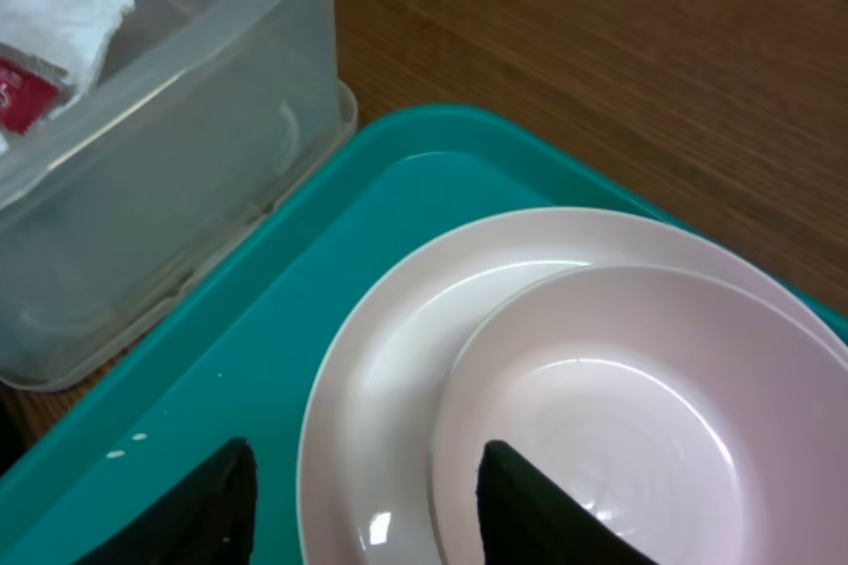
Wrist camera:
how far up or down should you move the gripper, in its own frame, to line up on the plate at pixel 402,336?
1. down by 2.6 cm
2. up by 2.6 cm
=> 1
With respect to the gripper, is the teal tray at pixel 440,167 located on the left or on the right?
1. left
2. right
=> 2
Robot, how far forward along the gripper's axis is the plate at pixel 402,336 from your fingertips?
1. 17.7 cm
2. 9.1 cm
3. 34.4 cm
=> 2
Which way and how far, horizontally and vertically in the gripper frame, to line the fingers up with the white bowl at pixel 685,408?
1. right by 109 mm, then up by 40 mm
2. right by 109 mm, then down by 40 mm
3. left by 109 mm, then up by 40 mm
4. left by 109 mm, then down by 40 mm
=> 2
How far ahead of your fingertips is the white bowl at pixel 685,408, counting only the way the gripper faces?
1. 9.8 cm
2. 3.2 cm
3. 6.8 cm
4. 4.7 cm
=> 3
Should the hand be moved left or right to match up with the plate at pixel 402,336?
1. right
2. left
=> 1
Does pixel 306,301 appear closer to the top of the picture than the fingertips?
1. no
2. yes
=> 2
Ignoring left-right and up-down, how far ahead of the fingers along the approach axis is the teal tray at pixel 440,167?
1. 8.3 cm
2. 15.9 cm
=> 2
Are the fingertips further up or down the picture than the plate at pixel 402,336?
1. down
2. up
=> 1
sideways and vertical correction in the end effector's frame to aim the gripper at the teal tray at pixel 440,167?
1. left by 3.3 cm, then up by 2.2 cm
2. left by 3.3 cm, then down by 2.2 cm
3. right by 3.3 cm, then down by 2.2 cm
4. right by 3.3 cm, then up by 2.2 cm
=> 4
